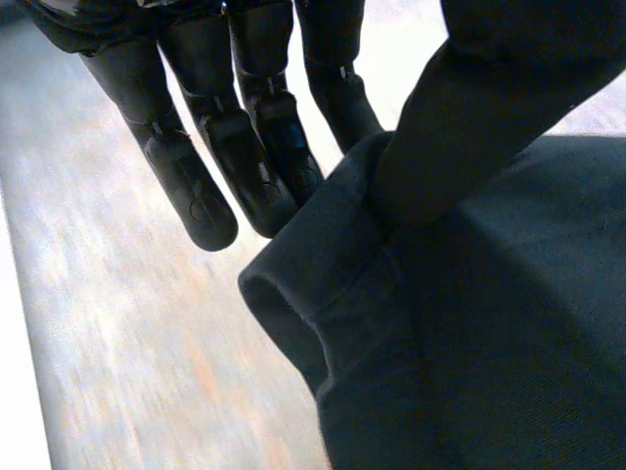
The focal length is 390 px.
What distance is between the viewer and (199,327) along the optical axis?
0.606 m

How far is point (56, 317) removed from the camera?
0.643 metres

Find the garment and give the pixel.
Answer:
(469, 343)

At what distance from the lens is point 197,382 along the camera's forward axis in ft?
1.837

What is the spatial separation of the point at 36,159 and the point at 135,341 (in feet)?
1.784

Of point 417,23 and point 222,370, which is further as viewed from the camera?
point 417,23

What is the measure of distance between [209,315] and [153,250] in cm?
18.2

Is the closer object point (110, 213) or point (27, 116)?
point (110, 213)

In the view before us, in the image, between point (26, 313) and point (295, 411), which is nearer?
point (295, 411)

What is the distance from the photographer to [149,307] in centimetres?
63.6

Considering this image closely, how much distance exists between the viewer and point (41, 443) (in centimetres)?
52.6

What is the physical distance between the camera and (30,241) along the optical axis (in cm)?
73.5

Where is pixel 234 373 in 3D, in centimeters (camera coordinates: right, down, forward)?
(-11.7, 19.8, 56.1)

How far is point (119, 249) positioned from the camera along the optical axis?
70.7 centimetres

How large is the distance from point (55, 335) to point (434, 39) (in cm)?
102.9

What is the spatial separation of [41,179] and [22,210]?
8.1cm

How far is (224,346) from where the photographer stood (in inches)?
23.04

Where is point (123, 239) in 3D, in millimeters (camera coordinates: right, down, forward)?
(-357, 2, 718)
